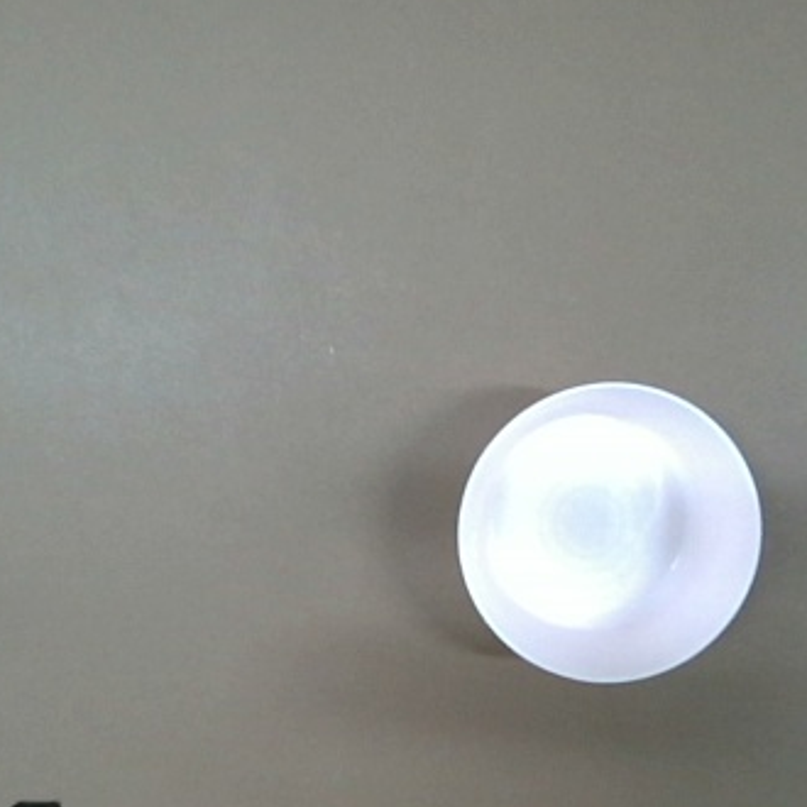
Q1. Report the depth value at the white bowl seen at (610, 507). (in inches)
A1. 16.1

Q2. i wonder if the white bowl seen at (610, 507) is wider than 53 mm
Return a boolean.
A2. true

